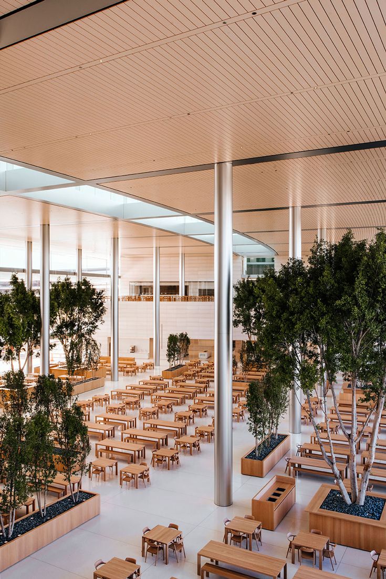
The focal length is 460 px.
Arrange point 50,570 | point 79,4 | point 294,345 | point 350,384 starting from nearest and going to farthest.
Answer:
1. point 79,4
2. point 50,570
3. point 294,345
4. point 350,384

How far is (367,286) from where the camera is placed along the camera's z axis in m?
7.15

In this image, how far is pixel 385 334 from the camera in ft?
23.8

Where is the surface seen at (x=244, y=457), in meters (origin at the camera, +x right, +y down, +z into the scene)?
(1.21, 3.95, 10.71)

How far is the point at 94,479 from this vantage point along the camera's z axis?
33.8 ft

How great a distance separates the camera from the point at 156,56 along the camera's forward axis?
17.3ft

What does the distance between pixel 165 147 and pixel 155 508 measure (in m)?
6.87

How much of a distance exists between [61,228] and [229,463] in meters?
14.1

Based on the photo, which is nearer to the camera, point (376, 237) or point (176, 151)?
point (376, 237)

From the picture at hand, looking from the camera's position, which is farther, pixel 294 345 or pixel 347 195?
pixel 347 195

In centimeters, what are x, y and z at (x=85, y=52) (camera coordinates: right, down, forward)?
(-122, -269, 518)

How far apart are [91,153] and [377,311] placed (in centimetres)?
610

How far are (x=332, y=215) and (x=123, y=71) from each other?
1198 cm

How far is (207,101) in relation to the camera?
6508mm

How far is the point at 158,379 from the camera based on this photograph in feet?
68.9

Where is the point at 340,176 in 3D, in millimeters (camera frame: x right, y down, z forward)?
(3508, -2690, 10828)

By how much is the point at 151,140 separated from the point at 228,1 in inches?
163

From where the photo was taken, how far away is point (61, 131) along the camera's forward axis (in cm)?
780

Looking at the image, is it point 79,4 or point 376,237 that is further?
point 376,237

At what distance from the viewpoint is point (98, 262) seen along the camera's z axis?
3588 cm

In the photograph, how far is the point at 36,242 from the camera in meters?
24.4

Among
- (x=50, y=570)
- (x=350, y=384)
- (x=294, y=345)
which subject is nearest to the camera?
(x=50, y=570)

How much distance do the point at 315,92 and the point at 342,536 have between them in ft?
22.3
